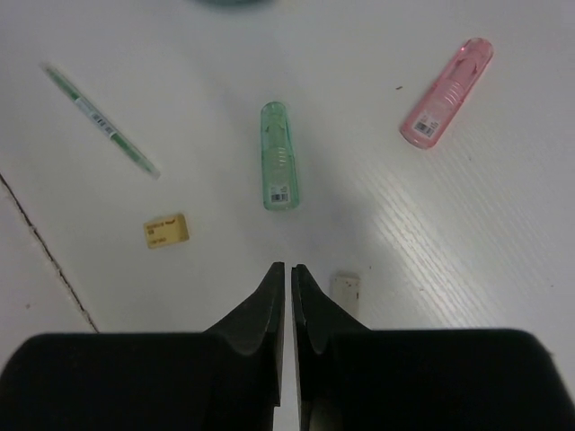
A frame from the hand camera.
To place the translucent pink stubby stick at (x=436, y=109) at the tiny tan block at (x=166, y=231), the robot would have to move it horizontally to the left in the image.
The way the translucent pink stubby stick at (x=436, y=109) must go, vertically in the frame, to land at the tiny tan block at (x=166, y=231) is down.
